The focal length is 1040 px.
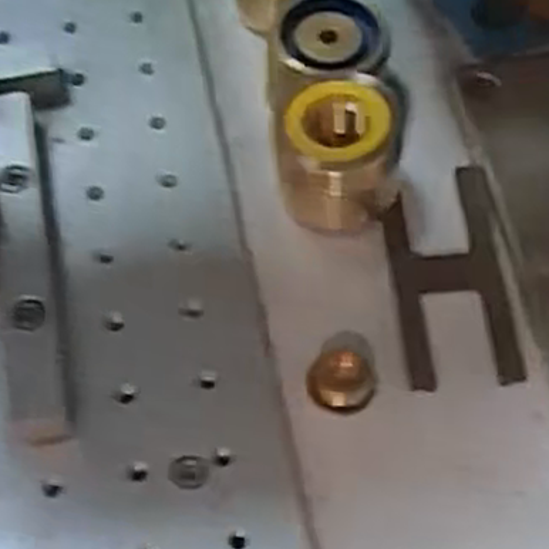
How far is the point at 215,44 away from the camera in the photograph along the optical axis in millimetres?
385

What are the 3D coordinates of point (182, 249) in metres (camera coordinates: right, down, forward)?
(-0.030, -0.008, 0.335)

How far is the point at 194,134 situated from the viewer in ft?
1.193

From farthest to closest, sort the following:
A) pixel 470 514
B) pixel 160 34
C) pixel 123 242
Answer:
pixel 160 34 → pixel 123 242 → pixel 470 514

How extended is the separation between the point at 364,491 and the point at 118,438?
0.243 feet

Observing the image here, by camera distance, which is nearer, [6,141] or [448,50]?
[6,141]

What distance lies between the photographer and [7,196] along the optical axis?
0.327 metres

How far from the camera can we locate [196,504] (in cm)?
29.6

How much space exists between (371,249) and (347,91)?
0.171 feet

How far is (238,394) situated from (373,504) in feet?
0.168

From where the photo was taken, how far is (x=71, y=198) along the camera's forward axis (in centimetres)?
34.4

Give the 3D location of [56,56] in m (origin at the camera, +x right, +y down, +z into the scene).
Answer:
(-0.079, -0.079, 0.377)

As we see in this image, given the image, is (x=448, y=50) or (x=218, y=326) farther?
(x=448, y=50)

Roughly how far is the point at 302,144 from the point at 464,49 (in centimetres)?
9.4

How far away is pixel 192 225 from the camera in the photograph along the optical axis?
0.343 meters

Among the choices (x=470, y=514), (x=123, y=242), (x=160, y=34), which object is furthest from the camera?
(x=160, y=34)

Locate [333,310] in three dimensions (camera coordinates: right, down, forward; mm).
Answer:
(19, 12, 337)

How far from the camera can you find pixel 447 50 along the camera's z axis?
39.1 centimetres

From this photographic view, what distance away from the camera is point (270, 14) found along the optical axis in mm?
381

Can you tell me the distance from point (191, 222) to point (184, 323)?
1.49 inches

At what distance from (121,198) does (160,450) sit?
91mm

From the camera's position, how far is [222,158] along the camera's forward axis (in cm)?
36.1
